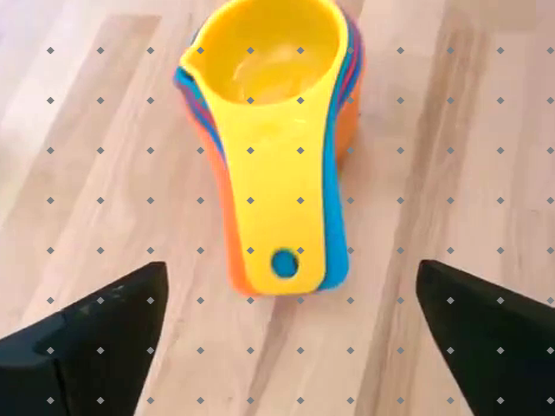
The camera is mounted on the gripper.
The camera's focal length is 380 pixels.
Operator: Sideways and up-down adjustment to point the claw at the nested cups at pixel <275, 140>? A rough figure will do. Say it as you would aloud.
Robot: zero centimetres left, then three centimetres up
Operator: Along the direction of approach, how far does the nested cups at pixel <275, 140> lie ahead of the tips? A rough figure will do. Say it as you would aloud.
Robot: five centimetres
